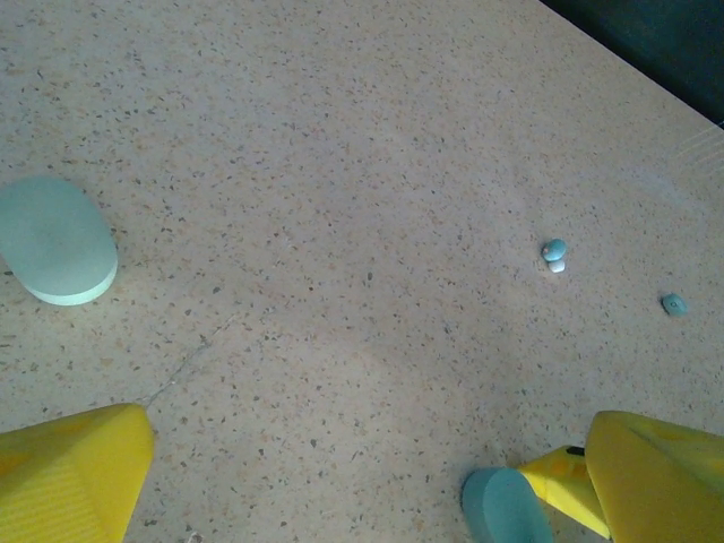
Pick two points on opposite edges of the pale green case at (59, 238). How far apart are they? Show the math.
Real size ≈ 5.7 cm
Edge pixels: (59, 179), (59, 304)
Apparent size = 304 - 179 = 125 px
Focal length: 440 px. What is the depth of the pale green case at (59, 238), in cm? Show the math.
Depth = focal length × real size / apparent size = 440 × 5.7 / 125 = 20.1 cm
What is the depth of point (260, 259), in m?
0.255
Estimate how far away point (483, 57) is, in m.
0.414
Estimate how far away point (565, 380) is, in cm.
32.5
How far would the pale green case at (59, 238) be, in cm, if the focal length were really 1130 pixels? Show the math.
Depth = focal length × real size / apparent size = 1130 × 5.7 / 125 = 51.5 cm
